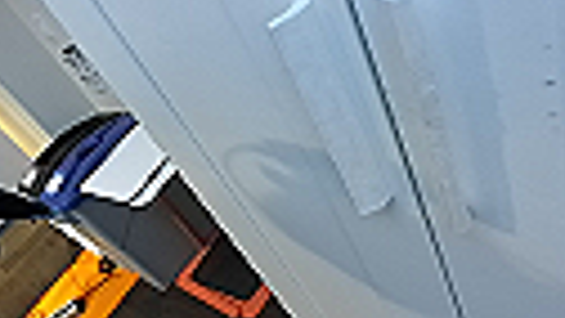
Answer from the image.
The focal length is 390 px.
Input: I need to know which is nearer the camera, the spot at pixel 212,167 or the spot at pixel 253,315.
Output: The spot at pixel 212,167 is in front.
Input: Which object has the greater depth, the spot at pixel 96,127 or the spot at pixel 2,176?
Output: The spot at pixel 2,176 lies farther out.
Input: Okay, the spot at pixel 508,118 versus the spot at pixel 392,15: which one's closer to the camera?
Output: It looks like the spot at pixel 392,15 is nearer.
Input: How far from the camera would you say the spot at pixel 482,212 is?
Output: Somewhere near 13.1 inches.
